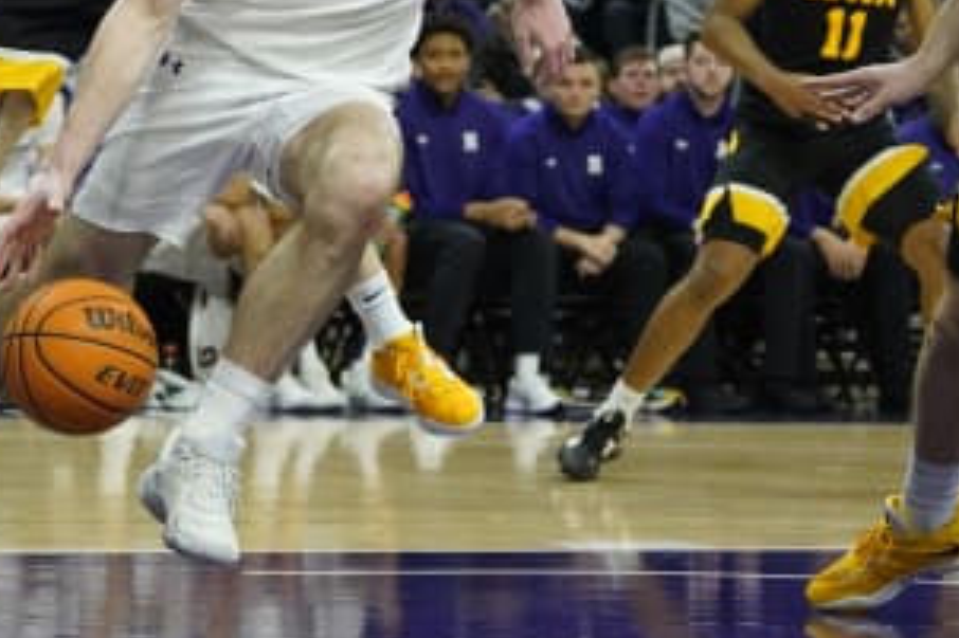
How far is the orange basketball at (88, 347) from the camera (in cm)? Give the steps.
Edge pixels: (0, 357), (158, 357)
Actual size ≈ 26.1 cm
Apparent size = 158 − 0 = 158 px
Focal length ≈ 3100 px
Depth = focal length × actual size / apparent size = 3100 × 26.1 / 158 = 512.1 cm
